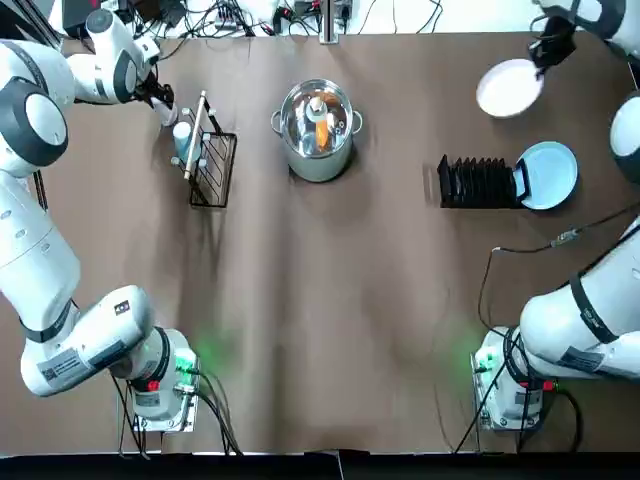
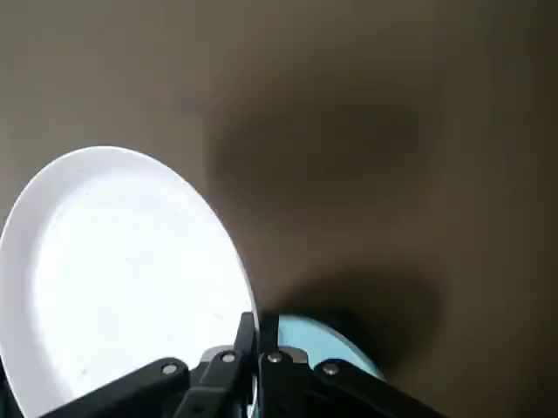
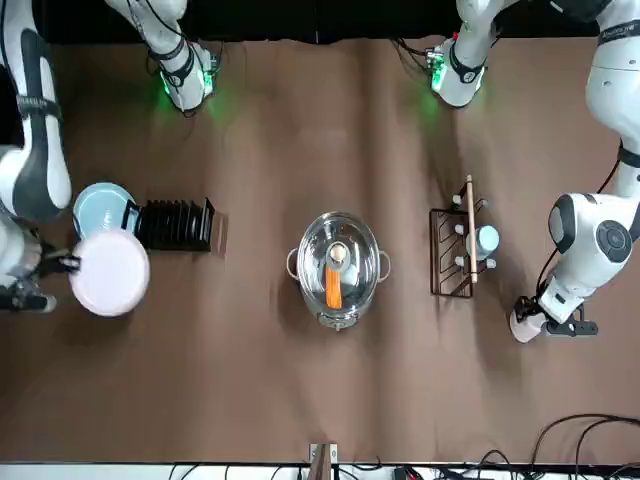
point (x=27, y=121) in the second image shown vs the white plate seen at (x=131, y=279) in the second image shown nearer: The white plate seen at (x=131, y=279) in the second image shown.
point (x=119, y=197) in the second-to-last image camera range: 6.8 inches.
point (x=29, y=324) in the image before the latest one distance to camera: 7.6 inches.
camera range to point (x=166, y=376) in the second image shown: 3.9 inches.
